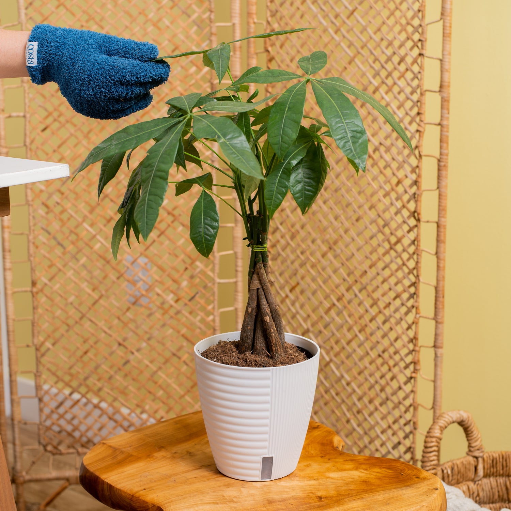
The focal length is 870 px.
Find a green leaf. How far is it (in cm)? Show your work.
Location: (238, 40)
Edge pixels: (154, 60), (314, 29)
Span in pixels = sqrt((314 - 154)^2 + (60 - 29)^2) = 163 px
Real span: about 20.8 cm
Depth = focal length * real span / span in pixels = 870 * 20.8 / 163 = 111.0 cm
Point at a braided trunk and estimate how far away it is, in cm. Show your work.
Location: (261, 305)
Edge pixels: (258, 211), (264, 353)
Span in pixels = sqrt((264 - 258)^2 + (353 - 211)^2) = 142 px
Real span: about 19.2 cm
Depth = focal length * real span / span in pixels = 870 * 19.2 / 142 = 117.6 cm
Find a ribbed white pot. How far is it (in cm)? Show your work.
Location: (256, 411)
Edge pixels: (238, 331), (257, 480)
Span in pixels = sqrt((257 - 238)^2 + (480 - 331)^2) = 150 px
Real span: about 19.6 cm
Depth = focal length * real span / span in pixels = 870 * 19.6 / 150 = 113.7 cm
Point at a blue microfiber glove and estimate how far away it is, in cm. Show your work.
Location: (95, 69)
Edge pixels: (26, 50), (163, 82)
Span in pixels = sqrt((163 - 26)^2 + (82 - 50)^2) = 141 px
Real span: about 18.0 cm
Depth = focal length * real span / span in pixels = 870 * 18.0 / 141 = 111.1 cm
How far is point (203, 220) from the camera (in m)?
1.12
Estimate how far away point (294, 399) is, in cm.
112.9
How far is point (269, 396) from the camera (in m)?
1.12
